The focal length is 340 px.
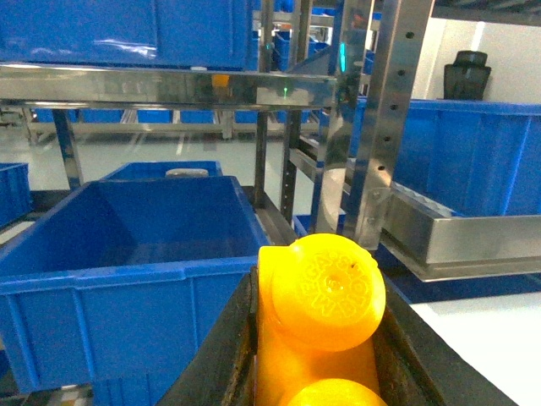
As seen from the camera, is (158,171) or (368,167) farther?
(158,171)

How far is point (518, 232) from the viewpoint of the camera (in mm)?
478

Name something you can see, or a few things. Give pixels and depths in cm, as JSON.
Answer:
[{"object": "large blue bin", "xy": [127, 255], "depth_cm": 80.4}, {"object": "yellow block", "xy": [325, 293], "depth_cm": 7.0}]

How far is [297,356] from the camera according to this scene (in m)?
0.075

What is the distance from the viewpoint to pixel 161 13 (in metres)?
0.429

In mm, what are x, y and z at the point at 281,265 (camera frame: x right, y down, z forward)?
(1, 13, 79)

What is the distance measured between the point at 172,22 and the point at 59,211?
1.265 ft

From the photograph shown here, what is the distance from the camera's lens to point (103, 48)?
0.433 metres

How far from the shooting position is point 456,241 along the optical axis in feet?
1.559

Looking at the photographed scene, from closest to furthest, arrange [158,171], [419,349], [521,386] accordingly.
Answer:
1. [419,349]
2. [521,386]
3. [158,171]

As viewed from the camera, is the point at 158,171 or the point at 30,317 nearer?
the point at 30,317

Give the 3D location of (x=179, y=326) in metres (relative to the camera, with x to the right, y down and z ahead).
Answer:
(-0.124, 0.145, 0.427)

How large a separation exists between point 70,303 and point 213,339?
0.396 metres

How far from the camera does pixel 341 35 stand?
461mm

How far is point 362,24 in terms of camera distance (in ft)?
1.451

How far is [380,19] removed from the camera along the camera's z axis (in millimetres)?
458

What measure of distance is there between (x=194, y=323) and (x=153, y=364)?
0.082 m

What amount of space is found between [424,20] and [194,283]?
0.455m
